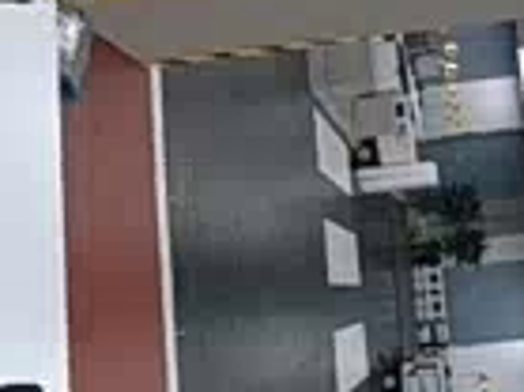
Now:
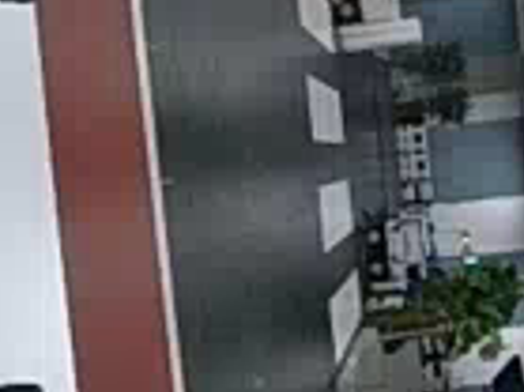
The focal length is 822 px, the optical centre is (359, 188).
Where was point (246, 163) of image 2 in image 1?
[262, 309]
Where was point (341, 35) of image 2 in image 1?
[358, 178]
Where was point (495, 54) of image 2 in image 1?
[511, 196]
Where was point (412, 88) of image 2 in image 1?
[428, 228]
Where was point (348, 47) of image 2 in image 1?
[366, 189]
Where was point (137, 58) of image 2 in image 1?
[158, 207]
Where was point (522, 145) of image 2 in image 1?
out of view
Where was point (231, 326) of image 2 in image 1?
out of view
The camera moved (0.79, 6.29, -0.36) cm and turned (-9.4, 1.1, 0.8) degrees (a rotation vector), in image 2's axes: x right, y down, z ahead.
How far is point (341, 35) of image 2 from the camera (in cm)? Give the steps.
Match in image 1: (358, 178)
Lens distortion: small
Corrected for the turn = (358, 178) rotated by (9.4, -1.1, -0.8) degrees = (341, 42)
Parallax in y = 42 - 35 = 7 px, too small to triangulate
Depth by eye ≈ 889.9 cm
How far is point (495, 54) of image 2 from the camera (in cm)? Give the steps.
Match in image 1: (511, 196)
Lens distortion: small
Corrected for the turn = (511, 196) rotated by (9.4, -1.1, -0.8) degrees = (496, 58)
Parallax in y = 58 - 54 = 4 px, too small to triangulate
Depth by eye ≈ 1003.6 cm
